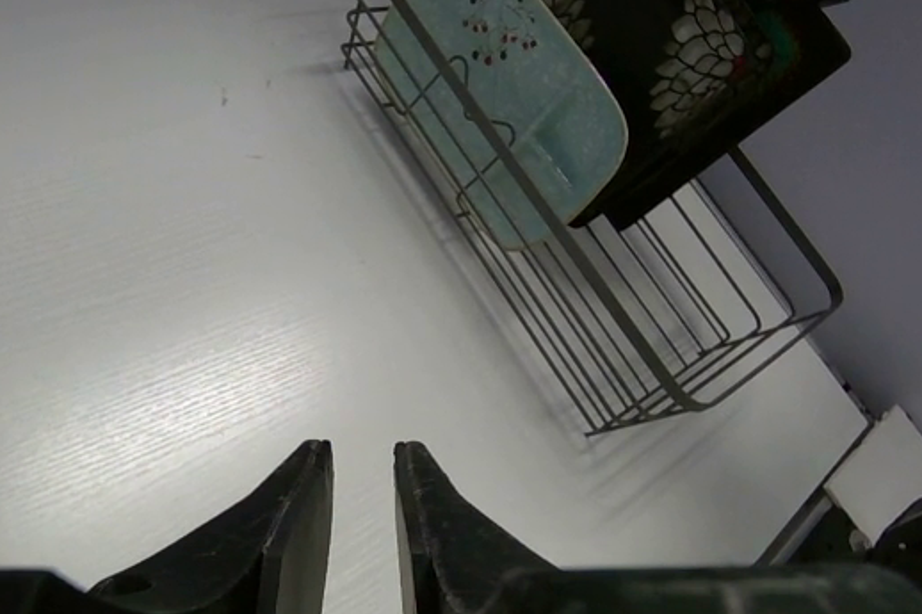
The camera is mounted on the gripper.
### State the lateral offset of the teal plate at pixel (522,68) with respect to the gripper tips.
0.10 meters to the right, more or less.

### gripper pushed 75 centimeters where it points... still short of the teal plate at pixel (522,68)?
No.

